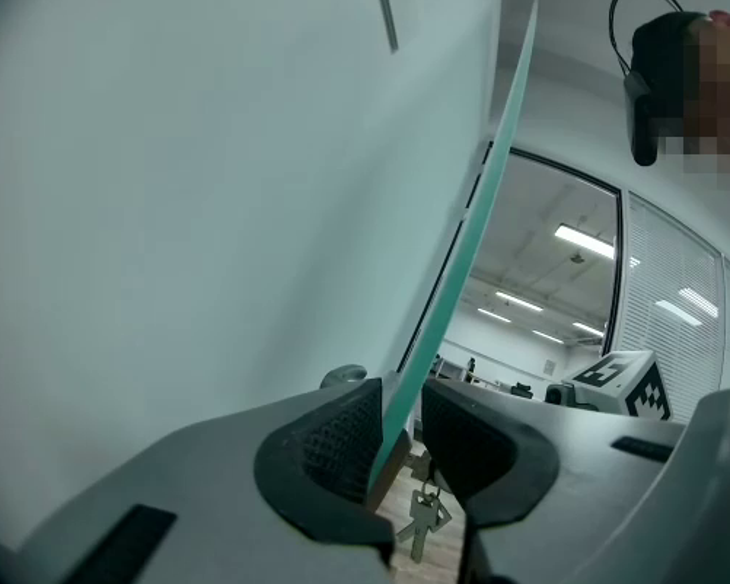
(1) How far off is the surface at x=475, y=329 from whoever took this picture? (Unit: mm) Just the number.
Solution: 5438
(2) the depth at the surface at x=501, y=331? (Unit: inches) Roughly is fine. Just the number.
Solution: 206
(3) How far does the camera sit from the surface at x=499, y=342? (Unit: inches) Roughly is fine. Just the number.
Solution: 205
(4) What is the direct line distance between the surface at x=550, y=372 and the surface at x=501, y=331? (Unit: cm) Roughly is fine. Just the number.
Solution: 191
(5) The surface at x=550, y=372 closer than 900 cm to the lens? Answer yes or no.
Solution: yes
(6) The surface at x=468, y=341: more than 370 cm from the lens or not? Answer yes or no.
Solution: yes
